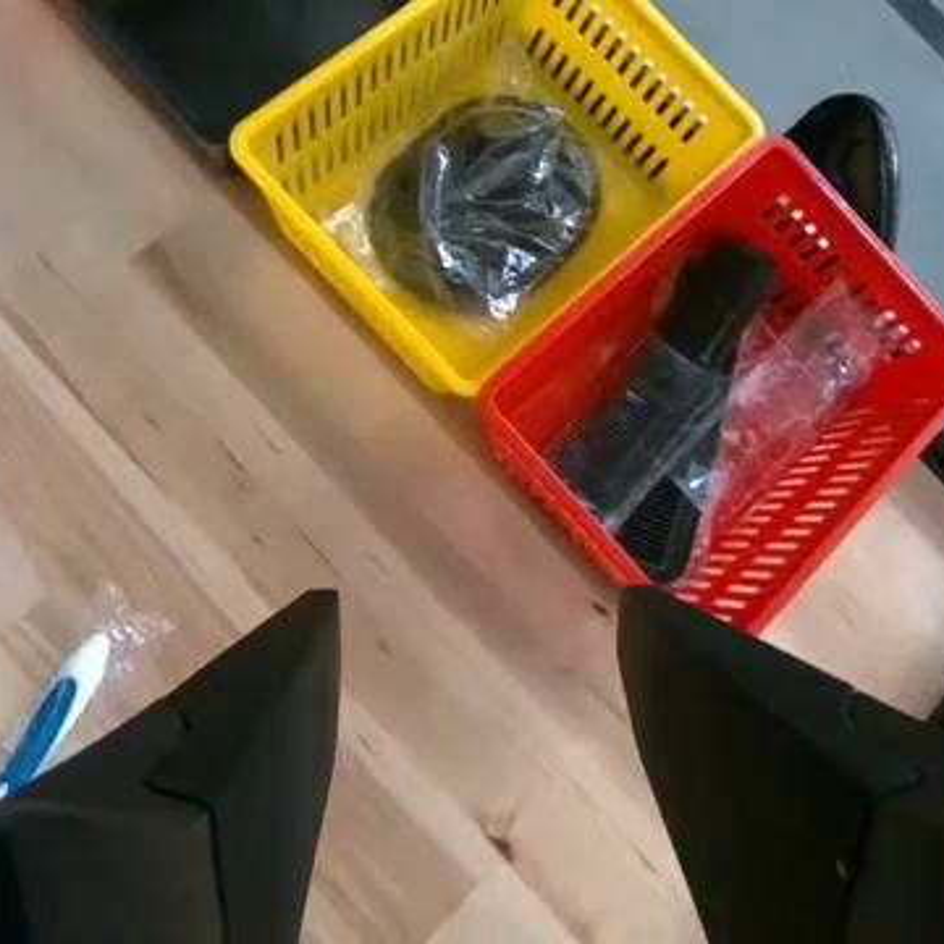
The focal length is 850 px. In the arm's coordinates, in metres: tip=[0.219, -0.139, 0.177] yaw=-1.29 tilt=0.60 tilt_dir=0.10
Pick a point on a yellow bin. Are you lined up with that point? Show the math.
Yellow bin: at (649, 103)
Going straight down, the gripper lands at: (372, 646)
Error right in the picture: about 0.096 m
Error up in the picture: about 0.199 m
Picture right, in the arm's axes = (cos(yaw), sin(yaw)) = (cos(-1.29), sin(-1.29)) = (0.277, -0.961)
Picture up, in the arm's axes = (-sin(yaw), cos(yaw)) = (0.961, 0.277)
Move = error right * picture right + error up * picture up = 0.096 * (0.277, -0.961) + 0.199 * (0.961, 0.277) = (0.218, -0.037) m
Goal = tip + move = (0.219, -0.139) + (0.218, -0.037) = (0.437, -0.176) m
Distance to move = sqrt(0.218^2 + (-0.037)^2) = 0.221 m
Lined up (within 0.02 m)? 0.221 >= 0.02, so no
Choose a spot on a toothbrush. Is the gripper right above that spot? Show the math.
Toothbrush: at (61, 706)
Going straight down, the gripper lands at: (372, 646)
Error right in the picture: about -0.100 m
Error up in the picture: about -0.020 m
Picture right, in the arm's axes = (cos(yaw), sin(yaw)) = (cos(-1.29), sin(-1.29)) = (0.277, -0.961)
Picture up, in the arm's axes = (-sin(yaw), cos(yaw)) = (0.961, 0.277)
Move = error right * picture right + error up * picture up = -0.100 * (0.277, -0.961) + (-0.020) * (0.961, 0.277) = (-0.047, 0.091) m
Goal = tip + move = (0.219, -0.139) + (-0.047, 0.091) = (0.172, -0.048) m
Distance to move = sqrt((-0.047)^2 + 0.091^2) = 0.102 m
Lined up (within 0.02 m)? 0.102 >= 0.02, so no
